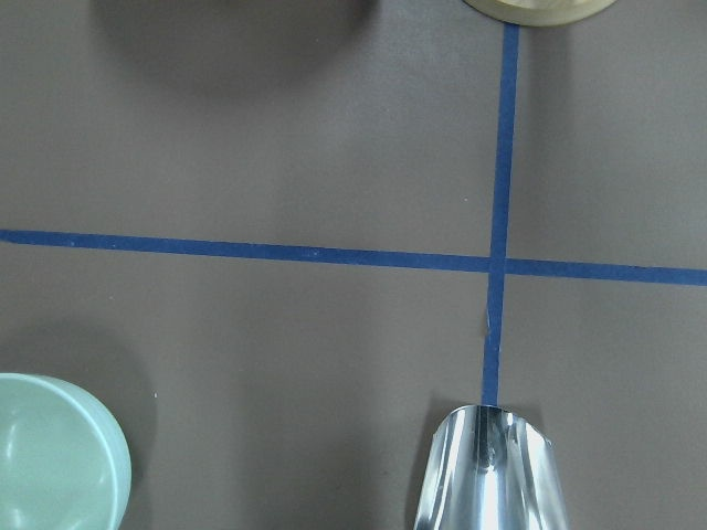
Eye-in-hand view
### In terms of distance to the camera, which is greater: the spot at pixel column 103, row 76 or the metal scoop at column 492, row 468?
spot at pixel column 103, row 76

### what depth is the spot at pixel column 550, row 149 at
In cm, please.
33

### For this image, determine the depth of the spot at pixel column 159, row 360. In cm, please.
35

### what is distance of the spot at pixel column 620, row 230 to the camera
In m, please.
0.32

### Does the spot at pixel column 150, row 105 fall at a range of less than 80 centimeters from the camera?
yes

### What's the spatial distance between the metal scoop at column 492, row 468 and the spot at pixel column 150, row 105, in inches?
13

